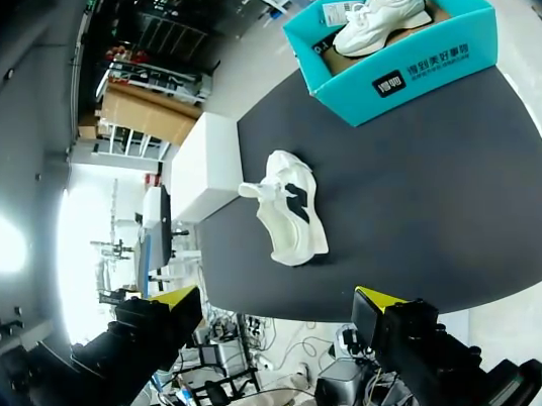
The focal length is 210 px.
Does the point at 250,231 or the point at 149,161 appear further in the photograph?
the point at 149,161

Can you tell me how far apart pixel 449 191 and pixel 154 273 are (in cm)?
341.5

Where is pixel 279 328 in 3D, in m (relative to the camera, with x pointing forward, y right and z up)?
(1.513, 0.063, -1.012)

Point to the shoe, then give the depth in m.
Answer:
(287, 214), 0.427 m

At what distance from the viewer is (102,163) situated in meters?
3.703

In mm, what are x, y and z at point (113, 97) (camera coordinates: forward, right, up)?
(2292, -2382, 1636)

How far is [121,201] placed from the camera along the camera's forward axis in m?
3.654

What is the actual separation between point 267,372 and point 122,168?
15.806 feet

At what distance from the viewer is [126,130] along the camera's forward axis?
3646 mm

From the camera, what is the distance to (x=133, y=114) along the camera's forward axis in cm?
273.7

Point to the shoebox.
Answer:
[429, 62]

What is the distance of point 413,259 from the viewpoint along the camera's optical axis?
1.025 ft

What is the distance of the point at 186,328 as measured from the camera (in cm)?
8.7

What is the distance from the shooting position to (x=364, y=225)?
1.295ft

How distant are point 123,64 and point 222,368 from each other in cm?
420.0

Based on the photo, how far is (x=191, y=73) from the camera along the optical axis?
3.026 meters

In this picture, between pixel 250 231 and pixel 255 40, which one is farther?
pixel 255 40

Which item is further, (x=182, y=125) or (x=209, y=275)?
(x=182, y=125)

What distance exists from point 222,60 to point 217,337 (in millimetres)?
3969
